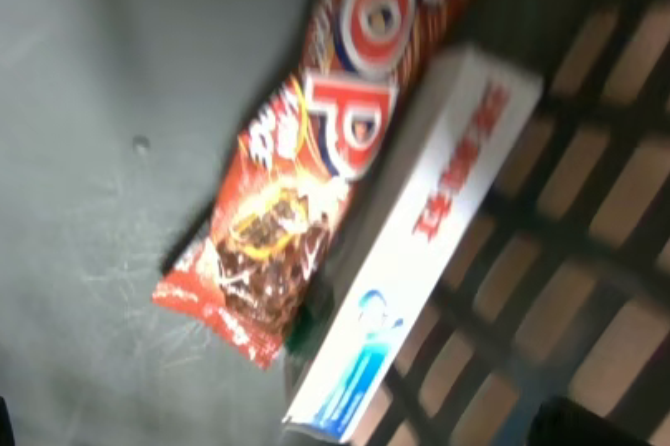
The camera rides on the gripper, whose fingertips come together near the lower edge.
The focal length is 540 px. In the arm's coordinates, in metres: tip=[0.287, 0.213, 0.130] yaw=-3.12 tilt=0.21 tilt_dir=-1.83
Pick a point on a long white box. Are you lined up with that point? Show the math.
Long white box: pixel (423, 234)
Where the gripper would land: (250, 257)
Error right in the picture ≈ 0.050 m
Error up in the picture ≈ 0.017 m
Picture right, in the arm's axes = (cos(yaw), sin(yaw)) = (cos(-3.12), sin(-3.12)) = (-1.000, -0.022)
Picture up, in the arm's axes = (-sin(yaw), cos(yaw)) = (0.022, -1.000)
Move = error right · picture right + error up · picture up = 0.050 · (-1.000, -0.022) + 0.017 · (0.022, -1.000) = (-0.050, -0.018) m
Goal = tip + move = (0.287, 0.213) + (-0.050, -0.018) = (0.237, 0.195) m
Distance to move = √((-0.050)² + (-0.018)²) = 0.053 m
Lined up (within 0.02 m)? 0.053 ≥ 0.02, so no
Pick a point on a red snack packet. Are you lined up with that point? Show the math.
Red snack packet: pixel (291, 184)
Where the gripper would land: (250, 257)
Error right in the picture ≈ 0.015 m
Error up in the picture ≈ 0.026 m
Picture right, in the arm's axes = (cos(yaw), sin(yaw)) = (cos(-3.12), sin(-3.12)) = (-1.000, -0.022)
Picture up, in the arm's axes = (-sin(yaw), cos(yaw)) = (0.022, -1.000)
Move = error right · picture right + error up · picture up = 0.015 · (-1.000, -0.022) + 0.026 · (0.022, -1.000) = (-0.014, -0.026) m
Goal = tip + move = (0.287, 0.213) + (-0.014, -0.026) = (0.273, 0.187) m
Distance to move = √((-0.014)² + (-0.026)²) = 0.030 m
Lined up (within 0.02 m)? 0.030 ≥ 0.02, so no
